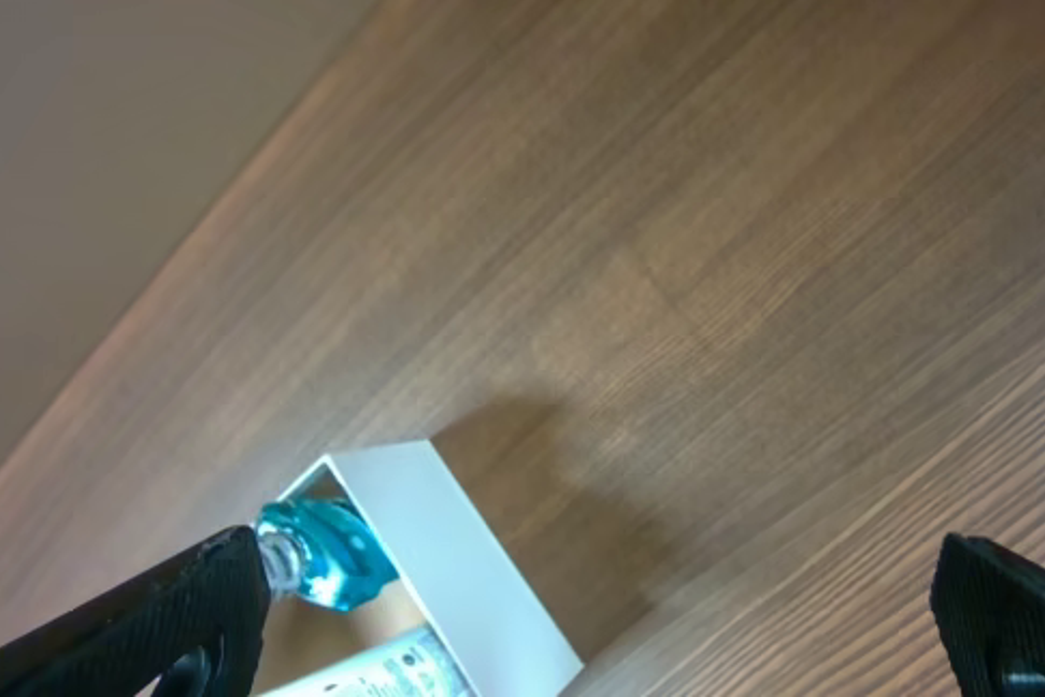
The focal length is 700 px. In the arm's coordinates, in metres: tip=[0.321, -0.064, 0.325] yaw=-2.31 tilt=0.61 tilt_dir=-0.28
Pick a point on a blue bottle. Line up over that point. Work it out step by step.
Blue bottle: pixel (330, 566)
Where the gripper would land: (790, 428)
Error right in the picture ≈ -0.223 m
Error up in the picture ≈ -0.069 m
Picture right, in the arm's axes = (cos(yaw), sin(yaw)) = (cos(-2.31), sin(-2.31)) = (-0.674, -0.739)
Picture up, in the arm's axes = (-sin(yaw), cos(yaw)) = (0.739, -0.674)
Move = error right × picture right + error up × picture up = -0.223 × (-0.674, -0.739) + (-0.069) × (0.739, -0.674) = (0.099, 0.211) m
Target = tip + move = (0.321, -0.064) + (0.099, 0.211) = (0.420, 0.147) m
Length of the move = √(0.099² + 0.211²) = 0.233 m
Already lined up (within 0.02 m)? 0.233 ≥ 0.02, so no
